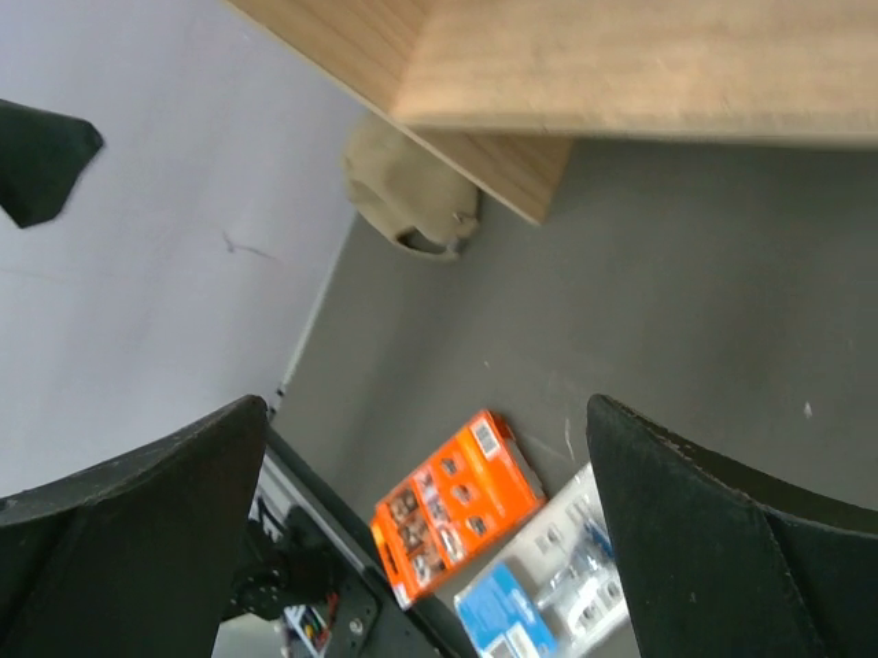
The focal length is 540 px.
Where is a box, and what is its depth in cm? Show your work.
Pixel: (546, 599)
Edge pixels: (513, 538), (609, 634)
Span in the image = sqrt((609 - 513)^2 + (634 - 538)^2) = 136 px
True span: about 10.6 cm
Distance = focal length * true span / span in the image = 540 * 10.6 / 136 = 42.1 cm
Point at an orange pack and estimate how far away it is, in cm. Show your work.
Pixel: (476, 487)
Edge pixels: (417, 469), (481, 551)
Span in the image = sqrt((481 - 417)^2 + (551 - 469)^2) = 104 px
True span: about 10.3 cm
Distance = focal length * true span / span in the image = 540 * 10.3 / 104 = 53.5 cm
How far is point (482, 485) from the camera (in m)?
0.49
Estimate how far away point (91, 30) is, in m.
0.57
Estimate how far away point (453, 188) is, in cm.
57.9
